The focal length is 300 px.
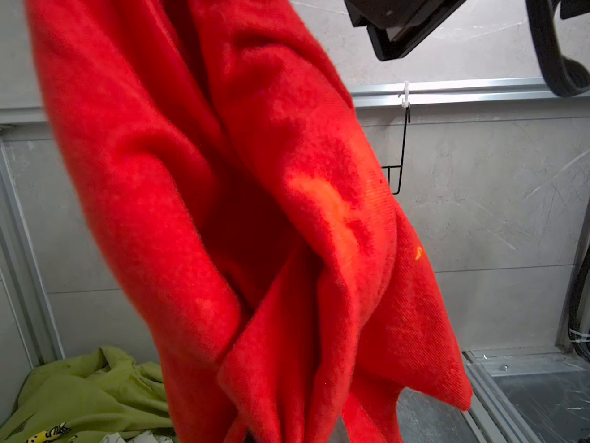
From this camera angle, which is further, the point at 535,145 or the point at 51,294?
the point at 51,294

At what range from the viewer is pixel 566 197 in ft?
1.739

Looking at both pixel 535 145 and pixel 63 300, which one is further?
pixel 63 300

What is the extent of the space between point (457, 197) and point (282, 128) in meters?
0.529

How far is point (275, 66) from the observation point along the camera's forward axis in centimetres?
8.2

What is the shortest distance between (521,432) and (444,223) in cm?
32.1

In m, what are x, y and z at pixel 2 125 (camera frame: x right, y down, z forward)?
(-0.432, -0.133, 0.444)

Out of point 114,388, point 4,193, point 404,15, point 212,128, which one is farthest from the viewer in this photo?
point 4,193

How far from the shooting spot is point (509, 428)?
47.2 cm

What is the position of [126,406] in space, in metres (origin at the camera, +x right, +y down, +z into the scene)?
(-0.220, 0.225, 0.398)

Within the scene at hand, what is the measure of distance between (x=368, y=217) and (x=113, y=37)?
76 mm

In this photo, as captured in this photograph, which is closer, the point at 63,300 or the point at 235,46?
the point at 235,46

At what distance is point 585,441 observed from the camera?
277mm

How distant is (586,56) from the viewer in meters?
0.456

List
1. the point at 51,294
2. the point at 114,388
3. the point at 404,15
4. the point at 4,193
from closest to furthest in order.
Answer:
the point at 404,15 → the point at 114,388 → the point at 4,193 → the point at 51,294

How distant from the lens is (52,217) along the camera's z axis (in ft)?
1.660

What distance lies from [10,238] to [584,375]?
1.021m

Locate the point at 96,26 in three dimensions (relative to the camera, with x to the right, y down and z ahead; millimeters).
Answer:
(-45, -42, 68)

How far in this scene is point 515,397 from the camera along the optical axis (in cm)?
51.9

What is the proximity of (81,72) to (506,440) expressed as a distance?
0.637 metres

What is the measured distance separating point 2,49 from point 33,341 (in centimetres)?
45.4

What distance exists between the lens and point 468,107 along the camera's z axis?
478mm

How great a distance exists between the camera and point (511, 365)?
0.582m
